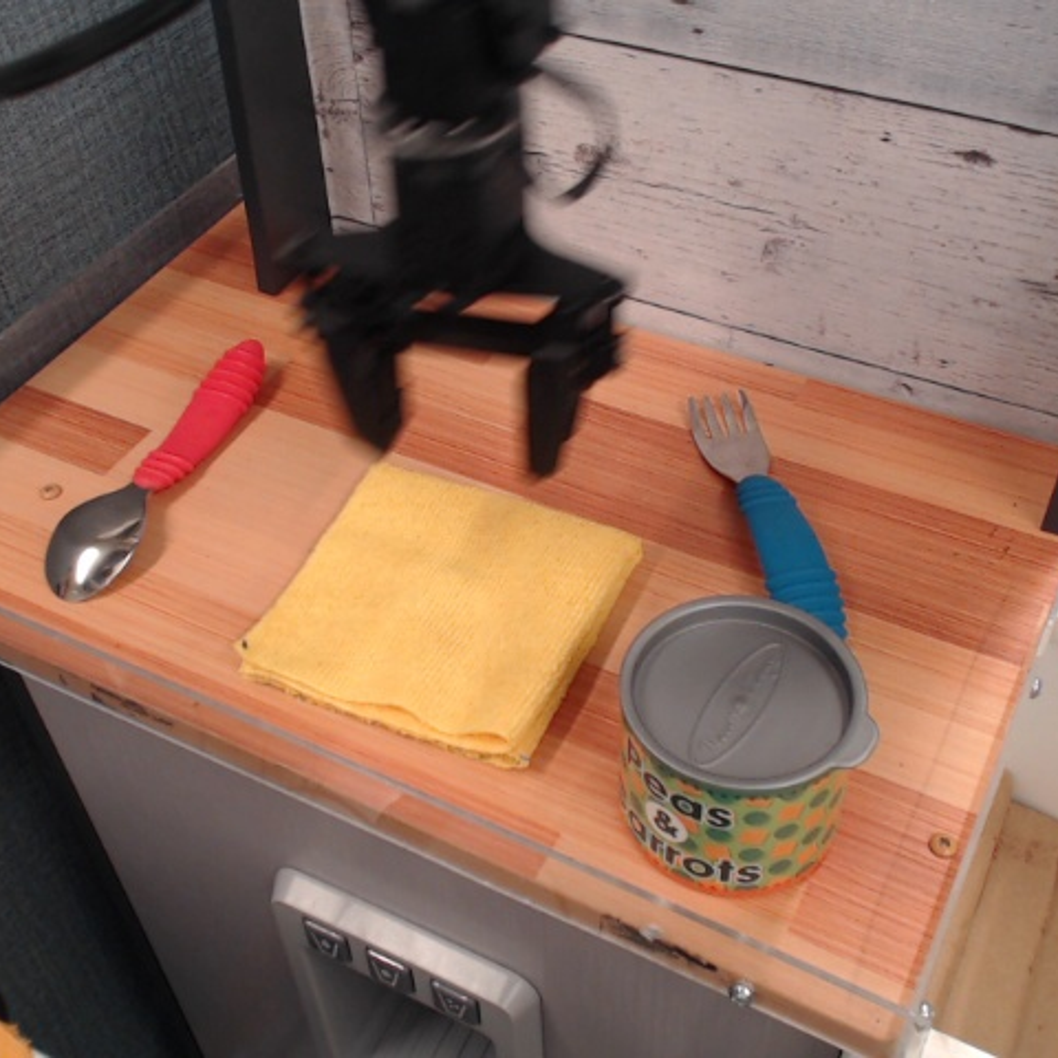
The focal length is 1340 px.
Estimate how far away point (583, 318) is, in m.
0.388
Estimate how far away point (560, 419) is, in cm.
40.3
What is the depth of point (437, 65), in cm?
34.2
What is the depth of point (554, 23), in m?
0.360
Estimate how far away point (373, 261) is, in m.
0.390
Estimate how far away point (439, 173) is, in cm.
36.2
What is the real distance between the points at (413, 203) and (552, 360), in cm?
5.9
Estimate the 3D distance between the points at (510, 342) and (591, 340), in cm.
2.5
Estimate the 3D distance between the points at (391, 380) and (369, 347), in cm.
2.7
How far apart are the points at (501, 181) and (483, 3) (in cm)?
5.3
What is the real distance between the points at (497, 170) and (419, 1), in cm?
5.1
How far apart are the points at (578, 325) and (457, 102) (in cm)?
7.4
